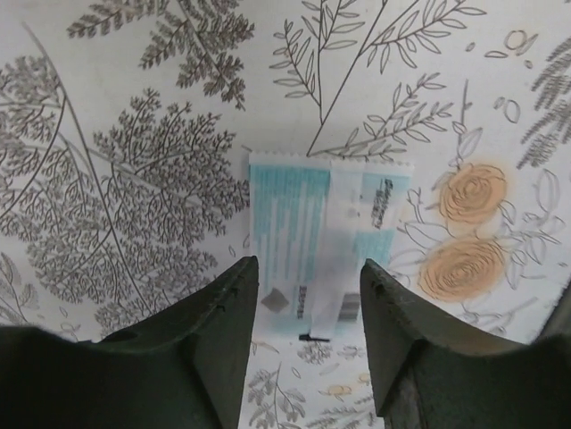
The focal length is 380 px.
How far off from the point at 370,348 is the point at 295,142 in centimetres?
7.5

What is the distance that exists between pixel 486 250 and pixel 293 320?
3.76 inches

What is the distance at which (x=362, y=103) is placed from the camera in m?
0.127

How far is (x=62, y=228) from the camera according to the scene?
0.160 metres

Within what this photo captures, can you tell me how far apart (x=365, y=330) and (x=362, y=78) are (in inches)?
3.44

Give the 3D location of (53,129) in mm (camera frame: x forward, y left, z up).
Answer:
(136, 79, 29)

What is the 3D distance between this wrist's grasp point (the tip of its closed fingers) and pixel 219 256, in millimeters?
41

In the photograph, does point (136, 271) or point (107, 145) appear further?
point (136, 271)

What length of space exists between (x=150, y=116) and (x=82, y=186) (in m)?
0.041

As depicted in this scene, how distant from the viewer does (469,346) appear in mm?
65

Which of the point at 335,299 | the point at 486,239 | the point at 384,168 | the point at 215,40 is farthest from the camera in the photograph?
the point at 335,299

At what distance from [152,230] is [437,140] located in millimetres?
116

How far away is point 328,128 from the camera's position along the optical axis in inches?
5.23

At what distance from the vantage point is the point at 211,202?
5.96 inches

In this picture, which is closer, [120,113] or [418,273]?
[120,113]

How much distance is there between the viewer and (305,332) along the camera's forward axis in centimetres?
19.4

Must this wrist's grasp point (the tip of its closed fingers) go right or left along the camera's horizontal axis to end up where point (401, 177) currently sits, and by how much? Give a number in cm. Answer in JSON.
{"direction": "right", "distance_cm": 3.5}

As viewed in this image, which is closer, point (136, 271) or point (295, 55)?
point (295, 55)

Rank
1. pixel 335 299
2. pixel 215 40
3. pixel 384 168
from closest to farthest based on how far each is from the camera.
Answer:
pixel 215 40 → pixel 384 168 → pixel 335 299

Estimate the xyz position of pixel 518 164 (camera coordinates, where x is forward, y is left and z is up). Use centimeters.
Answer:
(13.9, -8.8, 1.9)

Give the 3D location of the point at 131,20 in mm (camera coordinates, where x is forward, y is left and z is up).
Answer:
(116, 45, 57)

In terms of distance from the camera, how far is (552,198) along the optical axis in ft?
0.482

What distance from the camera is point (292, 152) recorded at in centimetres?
13.8

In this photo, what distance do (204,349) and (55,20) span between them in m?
0.104

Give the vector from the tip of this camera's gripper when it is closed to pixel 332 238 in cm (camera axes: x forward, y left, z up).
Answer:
(1.1, -1.1, 1.0)

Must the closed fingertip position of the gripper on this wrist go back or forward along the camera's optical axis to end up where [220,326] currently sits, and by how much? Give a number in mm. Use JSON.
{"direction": "back", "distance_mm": 55}

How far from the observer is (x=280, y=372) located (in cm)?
21.5
